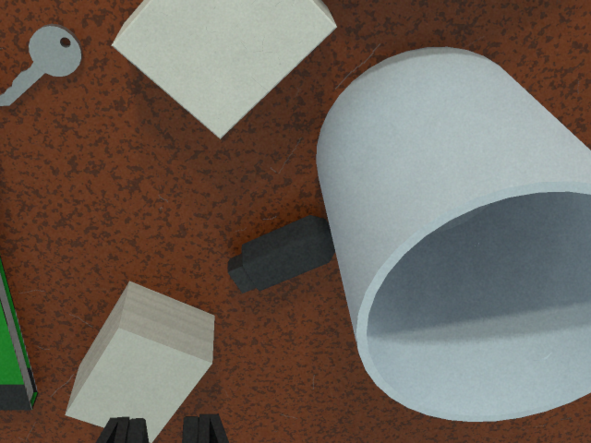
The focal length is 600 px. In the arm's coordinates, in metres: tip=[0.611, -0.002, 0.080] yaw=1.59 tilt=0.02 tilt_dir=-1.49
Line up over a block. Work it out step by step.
Block: at (222, 50)
Where the gripper would land: (206, 87)
Gap right in the image ~ 0.006 m
Gap up in the image ~ 0.013 m
Image right, in the arm's axes = (cos(yaw), sin(yaw)) = (cos(1.59), sin(1.59)) = (-0.019, 1.000)
Image up, in the arm's axes = (-sin(yaw), cos(yaw)) = (-1.000, -0.019)
Move = gap right * image right + gap up * image up = 0.006 * (-0.019, 1.000) + 0.013 * (-1.000, -0.019) = (-0.013, 0.006) m
Target = tip + move = (0.611, -0.002) + (-0.013, 0.006) = (0.598, 0.004) m
Distance to move = sqrt((-0.013)**2 + 0.006**2) = 0.014 m
Lined up to begin with (within 0.02 m)? 0.014 < 0.02, so yes
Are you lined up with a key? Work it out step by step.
Key: at (46, 59)
Where the gripper would land: (206, 87)
Gap right in the image ~ -0.063 m
Gap up in the image ~ 0.002 m
Image right, in the arm's axes = (cos(yaw), sin(yaw)) = (cos(1.59), sin(1.59)) = (-0.019, 1.000)
Image up, in the arm's axes = (-sin(yaw), cos(yaw)) = (-1.000, -0.019)
Move = gap right * image right + gap up * image up = -0.063 * (-0.019, 1.000) + 0.002 * (-1.000, -0.019) = (-0.001, -0.063) m
Target = tip + move = (0.611, -0.002) + (-0.001, -0.063) = (0.610, -0.065) m
Distance to move = sqrt((-0.001)**2 + (-0.063)**2) = 0.063 m
Lined up (within 0.02 m)? 0.063 >= 0.02, so no
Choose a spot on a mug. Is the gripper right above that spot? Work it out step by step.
Mug: at (492, 269)
Where the gripper would land: (206, 87)
Gap right in the image ~ 0.116 m
Gap up in the image ~ -0.075 m
Image right, in the arm's axes = (cos(yaw), sin(yaw)) = (cos(1.59), sin(1.59)) = (-0.019, 1.000)
Image up, in the arm's axes = (-sin(yaw), cos(yaw)) = (-1.000, -0.019)
Move = gap right * image right + gap up * image up = 0.116 * (-0.019, 1.000) + (-0.075) * (-1.000, -0.019) = (0.073, 0.117) m
Target = tip + move = (0.611, -0.002) + (0.073, 0.117) = (0.684, 0.115) m
Distance to move = sqrt(0.073**2 + 0.117**2) = 0.138 m
Lined up (within 0.02 m)? 0.138 >= 0.02, so no
